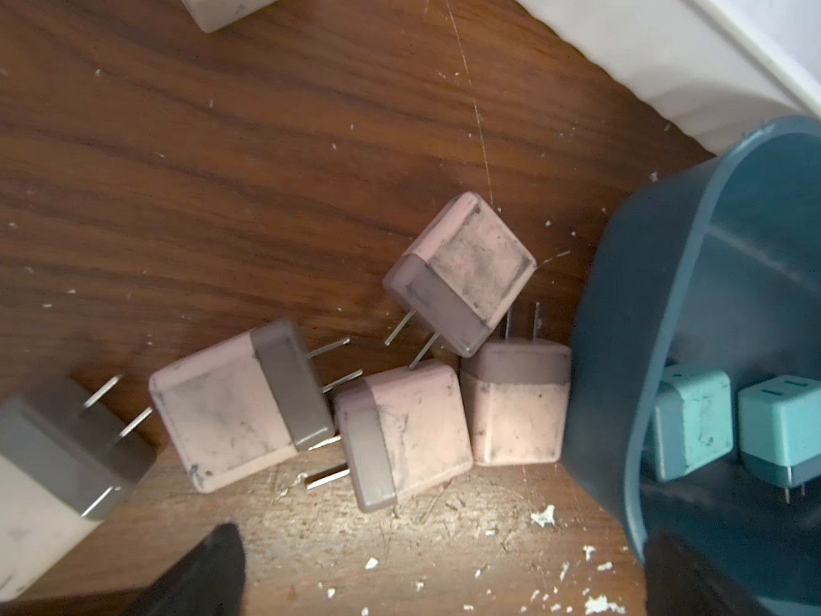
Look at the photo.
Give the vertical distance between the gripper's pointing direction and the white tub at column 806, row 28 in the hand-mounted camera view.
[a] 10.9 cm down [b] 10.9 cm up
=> b
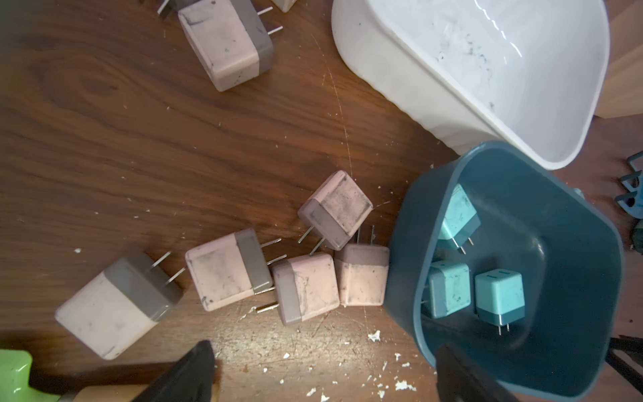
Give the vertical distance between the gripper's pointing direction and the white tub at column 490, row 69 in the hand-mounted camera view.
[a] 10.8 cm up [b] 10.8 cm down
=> a
